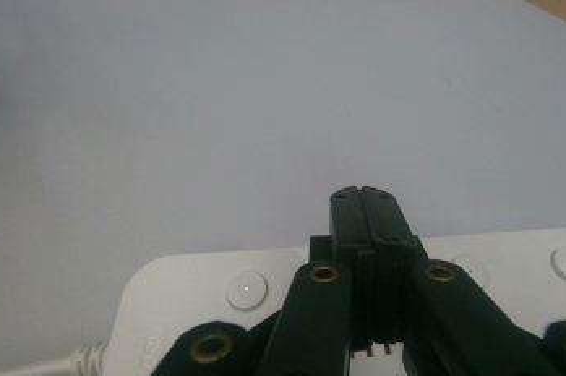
range to the white power strip seen at (565, 273):
13 cm
